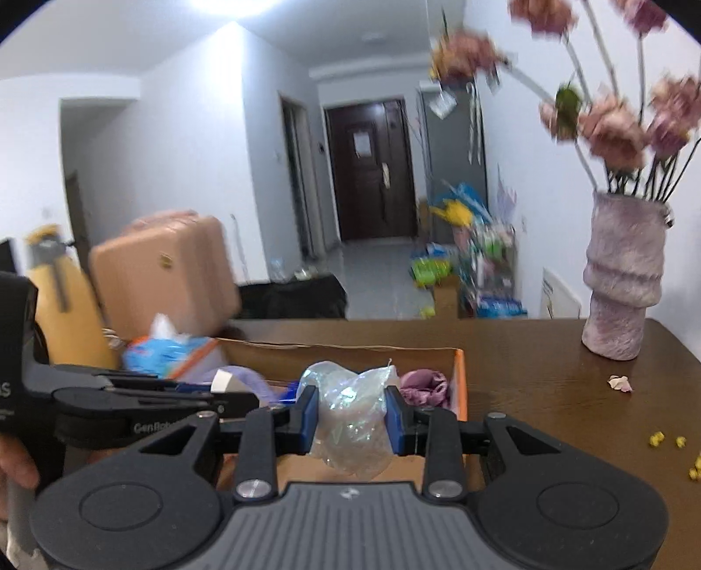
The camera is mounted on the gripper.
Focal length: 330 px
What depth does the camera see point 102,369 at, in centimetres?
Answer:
18.3 cm
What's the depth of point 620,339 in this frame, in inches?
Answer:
13.8 in
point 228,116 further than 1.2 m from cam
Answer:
Yep
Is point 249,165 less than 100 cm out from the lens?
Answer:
Nope
